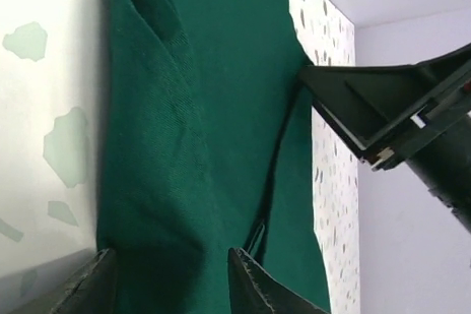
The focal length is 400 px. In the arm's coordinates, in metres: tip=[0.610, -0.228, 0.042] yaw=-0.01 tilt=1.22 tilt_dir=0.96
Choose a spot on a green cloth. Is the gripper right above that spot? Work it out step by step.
Green cloth: pixel (206, 52)
Going straight down, the gripper lands at: (160, 252)
Offset right in the image ≈ 0.058 m
Offset up in the image ≈ 0.101 m
Image right, in the arm's axes = (cos(yaw), sin(yaw)) = (cos(-0.01), sin(-0.01)) = (1.000, -0.010)
Image up, in the arm's axes = (-sin(yaw), cos(yaw)) = (0.010, 1.000)
Move = offset right × image right + offset up × image up = 0.058 × (1.000, -0.010) + 0.101 × (0.010, 1.000) = (0.059, 0.100) m
Goal = tip + move = (0.610, -0.228) + (0.059, 0.100) = (0.669, -0.128) m
Distance to move = √(0.059² + 0.100²) = 0.116 m
Lined up (within 0.02 m)? 0.116 ≥ 0.02, so no
